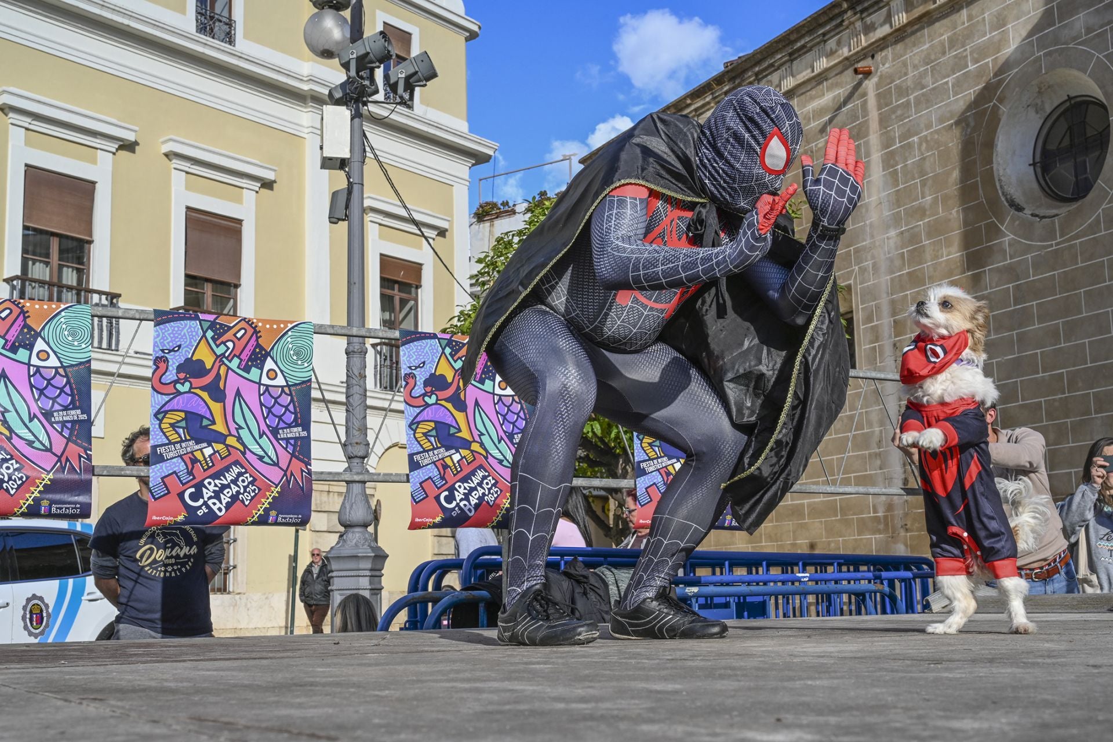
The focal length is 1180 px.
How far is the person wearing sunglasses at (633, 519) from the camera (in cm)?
779.3
